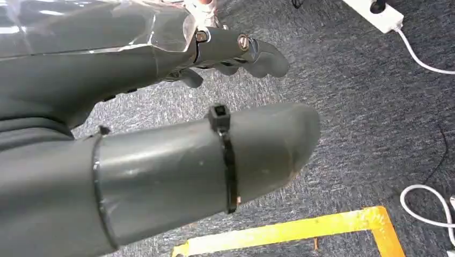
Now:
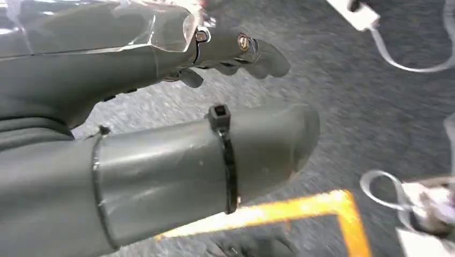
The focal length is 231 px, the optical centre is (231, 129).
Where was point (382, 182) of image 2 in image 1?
[424, 197]
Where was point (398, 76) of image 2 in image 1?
[431, 79]
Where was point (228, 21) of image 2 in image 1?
[241, 27]
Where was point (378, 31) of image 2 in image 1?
[403, 32]
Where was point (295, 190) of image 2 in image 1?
[323, 205]
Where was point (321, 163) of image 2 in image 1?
[349, 176]
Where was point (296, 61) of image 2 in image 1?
[315, 67]
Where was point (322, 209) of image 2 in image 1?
[354, 226]
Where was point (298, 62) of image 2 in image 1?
[318, 68]
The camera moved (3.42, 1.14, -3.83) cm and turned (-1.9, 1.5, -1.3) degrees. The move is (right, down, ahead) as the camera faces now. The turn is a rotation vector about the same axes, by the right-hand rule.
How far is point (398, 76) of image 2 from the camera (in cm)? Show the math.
Same point in image 1: (431, 79)
Lens distortion: small
Without the rotation = (431, 79) rotated by (1.9, -1.5, 1.3) degrees = (423, 77)
Shift in x = 423 - 398 = 25 px
Pixels from centre = 423 - 231 = 192 px
Depth = (focal length * move right - pixels from centre * move ahead) / shift = (231 * 3.42 - 192 * (-3.83)) / 25 = (790.02 - (-735.36)) / 25 = 1525.38 / 25 = 61.0 cm
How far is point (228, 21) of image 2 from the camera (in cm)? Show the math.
Same point in image 1: (241, 27)
Lens distortion: small
Without the rotation = (241, 27) rotated by (1.9, -1.5, 1.3) degrees = (237, 18)
Shift in x = 237 - 228 = 9 px, too small to triangulate
Depth: about 88.7 cm
